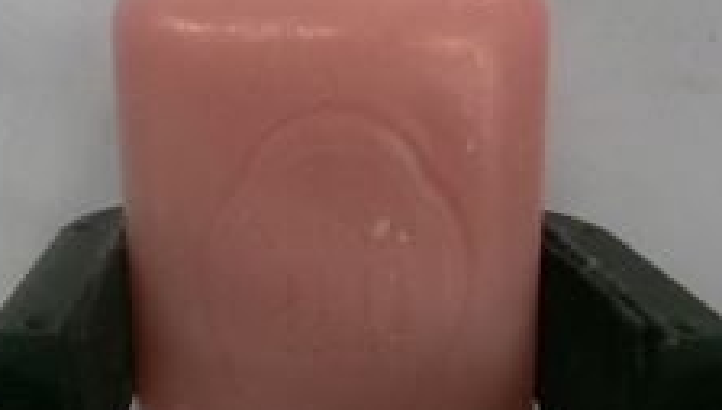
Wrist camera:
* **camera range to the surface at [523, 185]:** 7.8 cm
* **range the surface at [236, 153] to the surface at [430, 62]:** 2.2 cm
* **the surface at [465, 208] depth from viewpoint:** 7.7 cm
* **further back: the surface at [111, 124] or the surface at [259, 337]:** The surface at [111, 124]
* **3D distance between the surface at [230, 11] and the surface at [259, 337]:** 3.5 cm
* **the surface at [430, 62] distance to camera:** 7.3 cm
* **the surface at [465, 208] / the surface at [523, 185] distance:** 0.7 cm
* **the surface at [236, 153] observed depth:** 7.4 cm
